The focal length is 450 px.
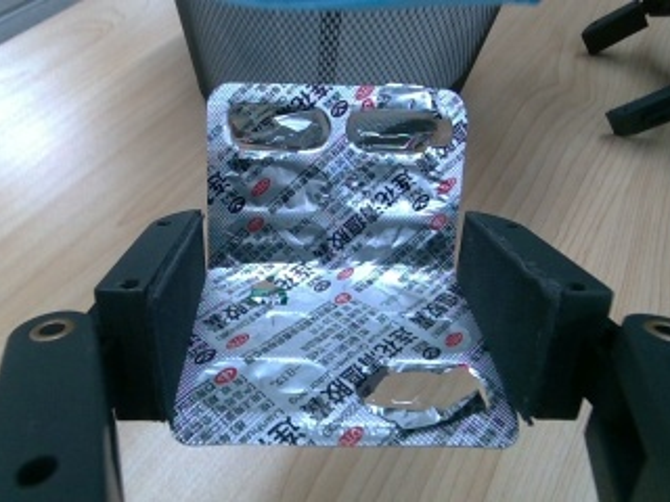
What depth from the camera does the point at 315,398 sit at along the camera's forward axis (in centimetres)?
9.1

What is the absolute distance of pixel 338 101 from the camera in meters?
0.12

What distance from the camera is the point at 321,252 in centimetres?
12.7

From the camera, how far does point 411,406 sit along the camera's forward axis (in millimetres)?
92

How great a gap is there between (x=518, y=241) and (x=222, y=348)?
2.62 inches

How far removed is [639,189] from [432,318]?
0.892 ft

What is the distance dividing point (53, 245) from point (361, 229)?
0.684 feet

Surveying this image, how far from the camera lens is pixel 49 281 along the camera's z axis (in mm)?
236

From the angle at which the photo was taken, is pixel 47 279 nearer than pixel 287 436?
No

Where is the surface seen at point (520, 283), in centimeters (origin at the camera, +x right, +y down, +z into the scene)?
(3.5, 0.6, 8.8)

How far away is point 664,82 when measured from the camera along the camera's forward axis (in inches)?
14.70

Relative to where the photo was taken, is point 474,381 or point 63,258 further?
point 63,258

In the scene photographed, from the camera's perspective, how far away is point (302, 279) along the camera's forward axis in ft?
0.40

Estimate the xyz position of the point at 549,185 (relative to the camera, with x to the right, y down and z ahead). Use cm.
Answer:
(13.9, -4.3, 30.4)

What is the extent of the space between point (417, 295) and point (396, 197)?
0.088ft

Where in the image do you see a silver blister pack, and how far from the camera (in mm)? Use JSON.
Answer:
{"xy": [336, 283], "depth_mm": 121}

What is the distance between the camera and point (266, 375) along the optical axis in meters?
0.09

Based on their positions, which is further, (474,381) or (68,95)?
(68,95)

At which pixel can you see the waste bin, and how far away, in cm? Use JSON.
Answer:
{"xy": [331, 40], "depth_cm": 21.3}
